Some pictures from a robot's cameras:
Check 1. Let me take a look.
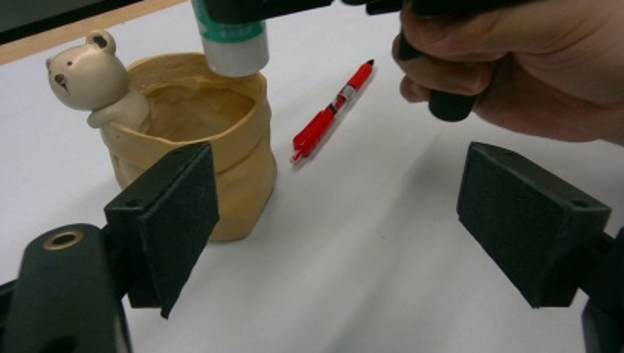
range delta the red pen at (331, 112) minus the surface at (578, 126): 9.7 centimeters
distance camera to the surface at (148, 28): 36.8 centimeters
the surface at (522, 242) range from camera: 8.2 centimeters
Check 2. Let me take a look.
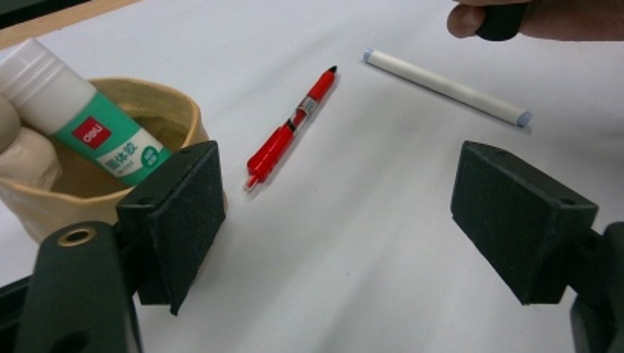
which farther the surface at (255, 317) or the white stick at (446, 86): the white stick at (446, 86)
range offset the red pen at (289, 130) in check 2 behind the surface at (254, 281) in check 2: 6.1 centimeters
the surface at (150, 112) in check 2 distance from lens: 15.5 centimeters
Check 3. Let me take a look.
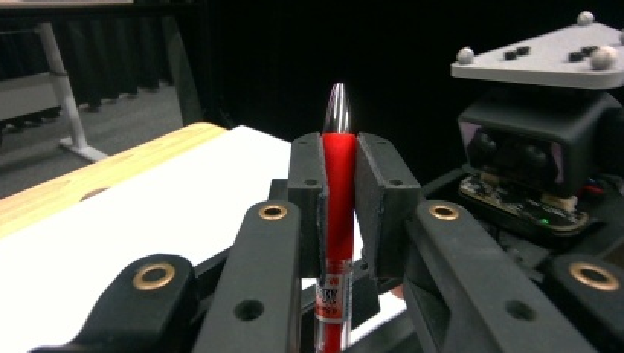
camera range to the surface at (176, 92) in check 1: 18.4 centimeters
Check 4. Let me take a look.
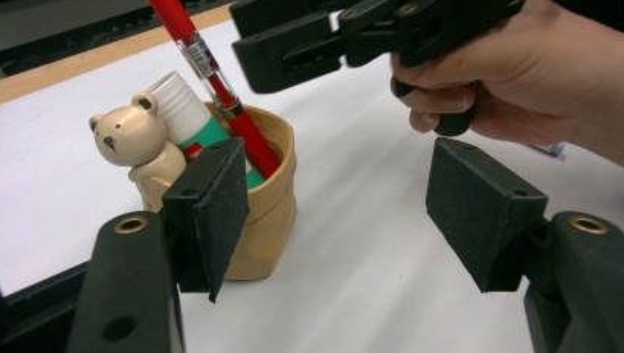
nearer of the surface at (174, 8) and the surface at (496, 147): the surface at (174, 8)
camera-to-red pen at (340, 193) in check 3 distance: 9.7 centimeters
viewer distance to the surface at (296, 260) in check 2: 17.5 centimeters
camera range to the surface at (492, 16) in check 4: 13.4 centimeters
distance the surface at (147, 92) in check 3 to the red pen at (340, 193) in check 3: 262.3 centimeters
